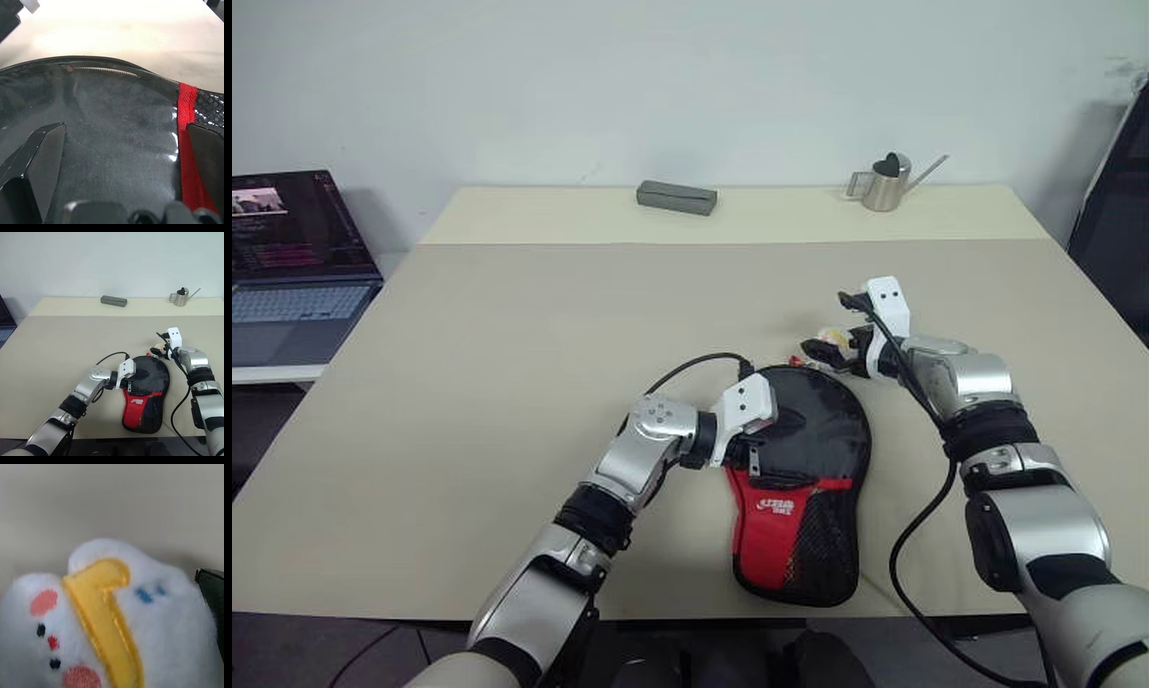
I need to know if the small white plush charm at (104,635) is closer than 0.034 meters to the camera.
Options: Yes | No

No

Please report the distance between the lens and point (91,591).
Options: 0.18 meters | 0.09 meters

0.09 meters

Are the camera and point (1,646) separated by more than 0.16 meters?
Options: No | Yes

No

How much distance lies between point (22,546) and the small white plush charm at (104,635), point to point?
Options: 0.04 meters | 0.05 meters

0.05 meters

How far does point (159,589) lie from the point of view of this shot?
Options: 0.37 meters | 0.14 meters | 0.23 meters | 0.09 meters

0.09 meters

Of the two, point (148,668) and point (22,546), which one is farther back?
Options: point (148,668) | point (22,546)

point (22,546)

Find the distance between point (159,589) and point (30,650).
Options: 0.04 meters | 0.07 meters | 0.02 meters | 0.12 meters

0.04 meters

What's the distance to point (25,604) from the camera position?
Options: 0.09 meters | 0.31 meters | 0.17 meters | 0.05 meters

0.09 meters

